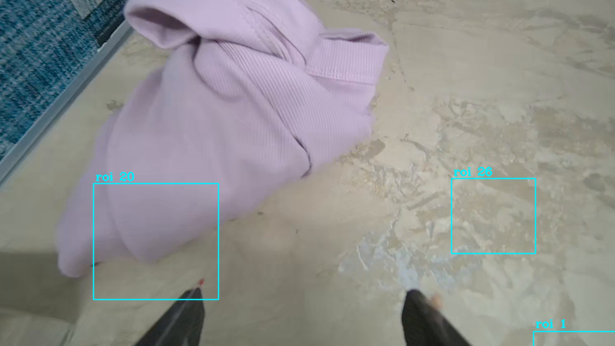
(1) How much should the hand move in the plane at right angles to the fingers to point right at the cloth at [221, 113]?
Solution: 3.7 cm left, then 4.2 cm up
